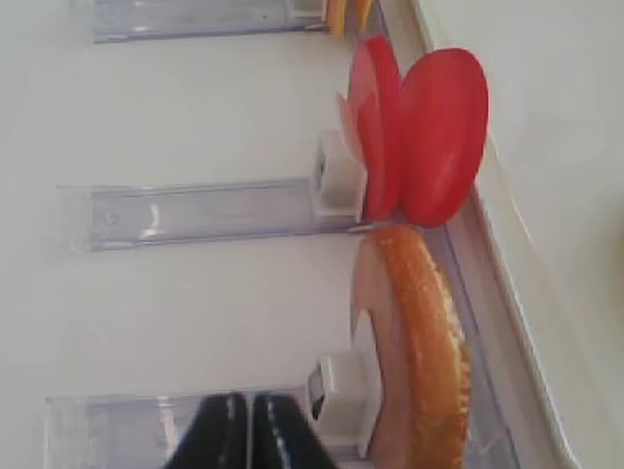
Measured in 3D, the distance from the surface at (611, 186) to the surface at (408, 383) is 22 centimetres.
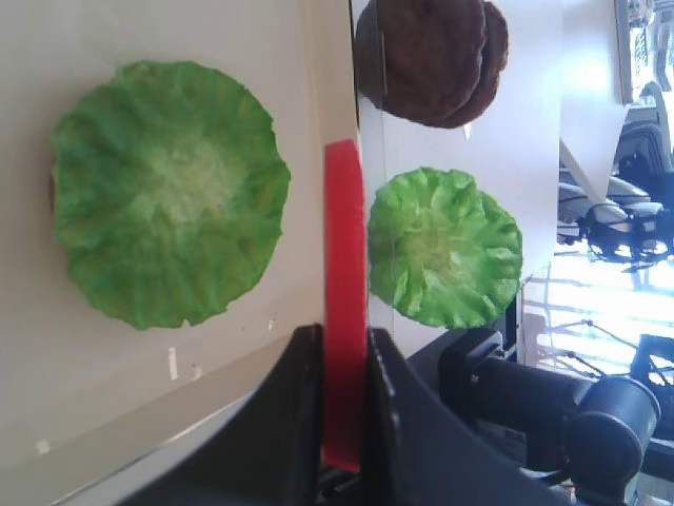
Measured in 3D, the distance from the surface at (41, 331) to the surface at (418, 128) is 31 centimetres.
